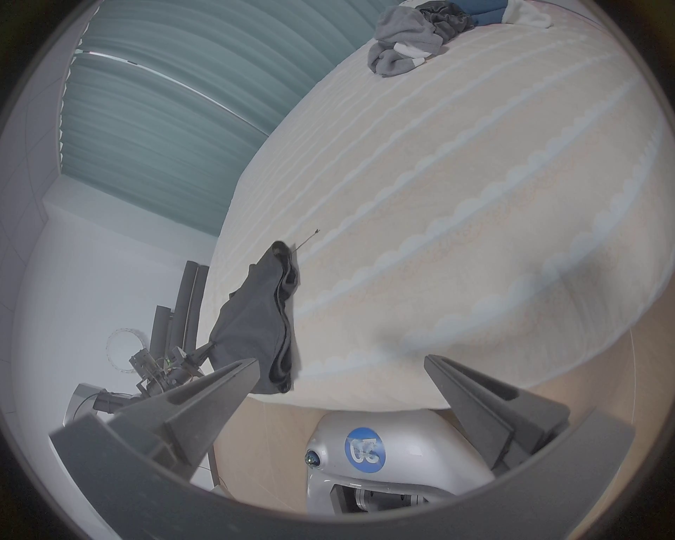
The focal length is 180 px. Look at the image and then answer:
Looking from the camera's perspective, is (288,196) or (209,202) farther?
(209,202)

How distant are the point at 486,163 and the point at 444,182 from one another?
0.043m

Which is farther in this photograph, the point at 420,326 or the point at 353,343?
the point at 353,343

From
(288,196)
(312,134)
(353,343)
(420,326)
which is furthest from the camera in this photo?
(312,134)

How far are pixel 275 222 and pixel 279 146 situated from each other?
49.8 centimetres

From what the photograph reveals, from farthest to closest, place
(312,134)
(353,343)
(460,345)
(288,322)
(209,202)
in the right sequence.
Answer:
(209,202)
(312,134)
(288,322)
(353,343)
(460,345)

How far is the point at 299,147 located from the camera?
1.466ft

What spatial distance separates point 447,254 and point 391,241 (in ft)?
0.177

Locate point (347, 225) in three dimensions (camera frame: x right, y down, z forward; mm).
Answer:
(13, -54, 217)

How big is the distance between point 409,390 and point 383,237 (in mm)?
138

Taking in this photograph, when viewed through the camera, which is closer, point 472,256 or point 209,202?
point 472,256

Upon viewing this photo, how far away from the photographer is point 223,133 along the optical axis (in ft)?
3.858

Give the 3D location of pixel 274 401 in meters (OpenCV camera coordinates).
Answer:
(-0.097, 0.201, 0.235)

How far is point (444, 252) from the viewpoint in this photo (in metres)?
0.131

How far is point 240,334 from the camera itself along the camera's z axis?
11.74 inches

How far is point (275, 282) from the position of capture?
0.261 m

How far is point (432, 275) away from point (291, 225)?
0.259m

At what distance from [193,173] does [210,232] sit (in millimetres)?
944

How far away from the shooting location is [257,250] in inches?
15.79

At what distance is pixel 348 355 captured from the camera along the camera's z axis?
0.532 feet

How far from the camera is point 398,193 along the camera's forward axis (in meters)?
0.178

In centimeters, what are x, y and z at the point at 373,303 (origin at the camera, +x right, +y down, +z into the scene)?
(3.3, 3.0, 16.2)

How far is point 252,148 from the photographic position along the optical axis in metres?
1.373
